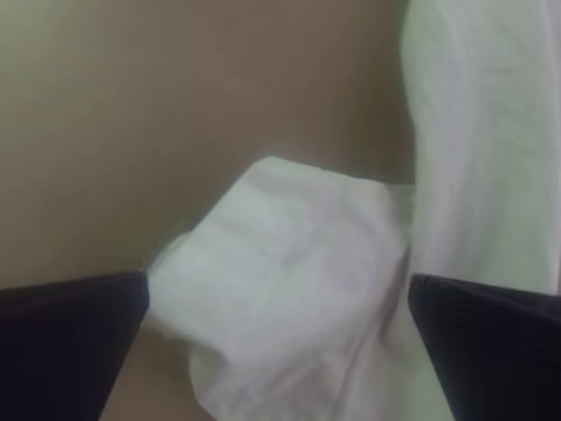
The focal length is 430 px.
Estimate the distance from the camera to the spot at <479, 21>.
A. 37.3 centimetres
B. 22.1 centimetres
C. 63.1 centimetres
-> B.
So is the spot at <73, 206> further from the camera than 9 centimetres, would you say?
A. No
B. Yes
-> B.
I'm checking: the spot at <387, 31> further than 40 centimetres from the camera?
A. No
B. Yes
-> A.
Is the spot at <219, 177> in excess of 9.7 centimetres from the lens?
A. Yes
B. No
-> A.
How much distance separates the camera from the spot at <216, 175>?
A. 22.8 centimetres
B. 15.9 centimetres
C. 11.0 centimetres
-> A.
